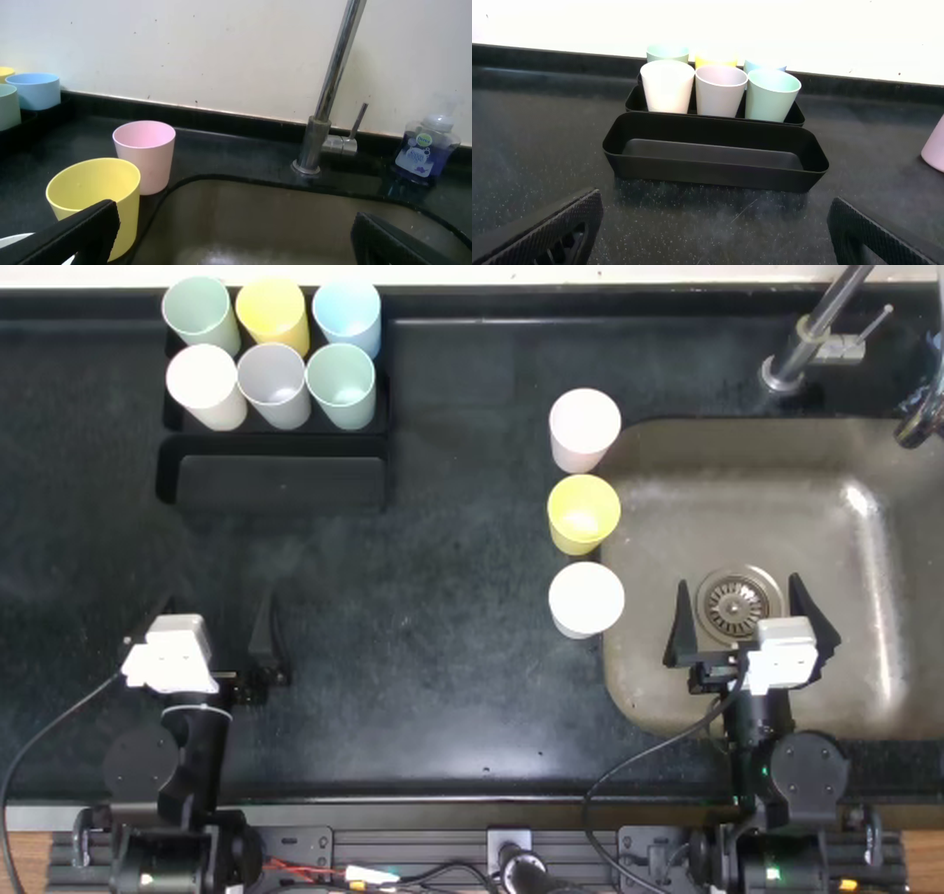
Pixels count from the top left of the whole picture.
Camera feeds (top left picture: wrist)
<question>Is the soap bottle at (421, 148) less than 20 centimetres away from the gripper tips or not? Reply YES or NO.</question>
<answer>NO</answer>
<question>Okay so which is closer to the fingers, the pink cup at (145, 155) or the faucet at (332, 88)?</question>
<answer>the pink cup</answer>
